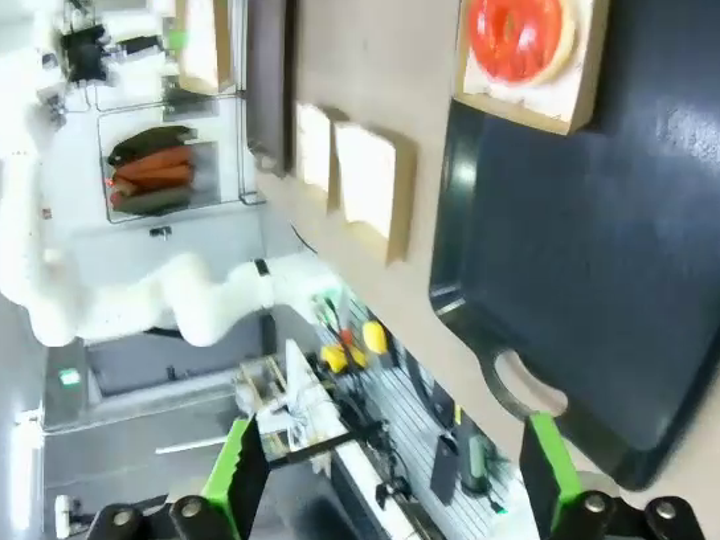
> Not the pixel distance, the real one: how far is the surface at (344,39) from the surface at (584,167)?
428mm
> What's the depth of the surface at (584,167) in this frame?
310mm
> Of the surface at (344,39) and the surface at (548,174), which is a longer way from the camera?
the surface at (344,39)
